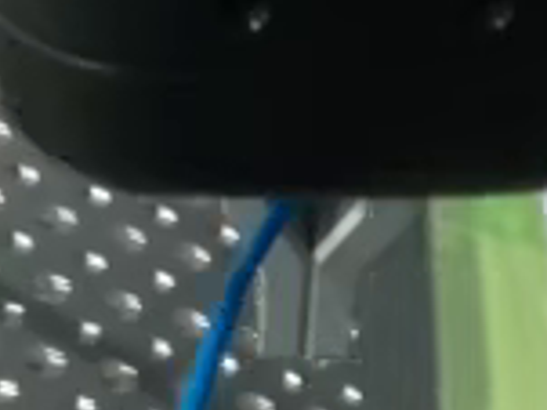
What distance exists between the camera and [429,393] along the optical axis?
1.066 feet

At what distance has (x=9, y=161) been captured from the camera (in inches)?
11.19

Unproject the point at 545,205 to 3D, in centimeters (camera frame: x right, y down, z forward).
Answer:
(9.6, 0.0, 39.4)

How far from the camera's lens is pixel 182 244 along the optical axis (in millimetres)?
302

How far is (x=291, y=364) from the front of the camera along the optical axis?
303 mm

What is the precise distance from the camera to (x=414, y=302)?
338 millimetres

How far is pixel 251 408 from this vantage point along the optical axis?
28.9cm

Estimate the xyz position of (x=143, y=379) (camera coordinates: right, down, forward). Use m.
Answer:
(-0.033, 0.044, 0.276)

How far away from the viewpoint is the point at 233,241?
31.2 centimetres

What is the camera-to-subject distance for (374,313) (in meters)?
0.33

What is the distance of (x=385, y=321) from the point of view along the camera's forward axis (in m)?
0.33

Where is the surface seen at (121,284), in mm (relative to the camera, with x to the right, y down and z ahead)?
(-40, 21, 286)
